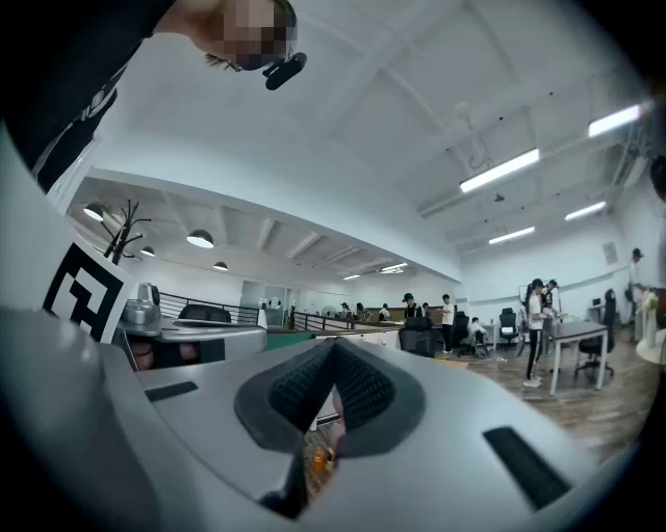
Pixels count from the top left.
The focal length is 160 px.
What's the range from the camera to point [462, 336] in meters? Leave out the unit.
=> 3.58
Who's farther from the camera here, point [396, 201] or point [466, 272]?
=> point [466, 272]
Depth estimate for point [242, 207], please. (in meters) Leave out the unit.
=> 1.43
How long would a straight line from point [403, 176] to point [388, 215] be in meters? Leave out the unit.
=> 0.90
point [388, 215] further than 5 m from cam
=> No
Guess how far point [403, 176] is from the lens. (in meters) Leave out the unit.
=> 2.58
